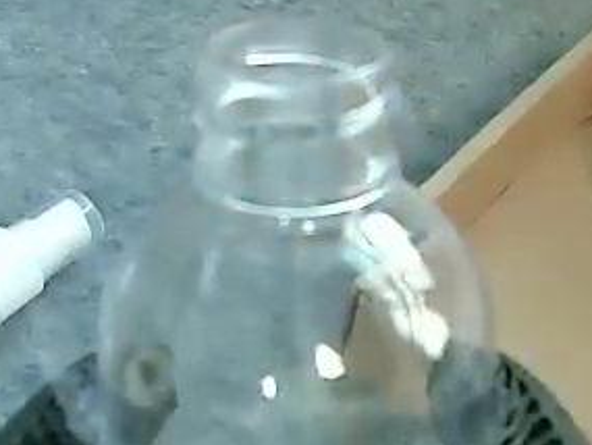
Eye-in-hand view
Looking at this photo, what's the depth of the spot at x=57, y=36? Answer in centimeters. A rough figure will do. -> about 34 centimeters
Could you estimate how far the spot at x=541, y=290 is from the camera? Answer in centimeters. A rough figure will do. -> about 29 centimeters
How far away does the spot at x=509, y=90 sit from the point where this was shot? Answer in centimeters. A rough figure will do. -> about 35 centimeters
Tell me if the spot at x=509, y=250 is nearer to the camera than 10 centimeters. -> no
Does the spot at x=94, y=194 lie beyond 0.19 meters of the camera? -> yes
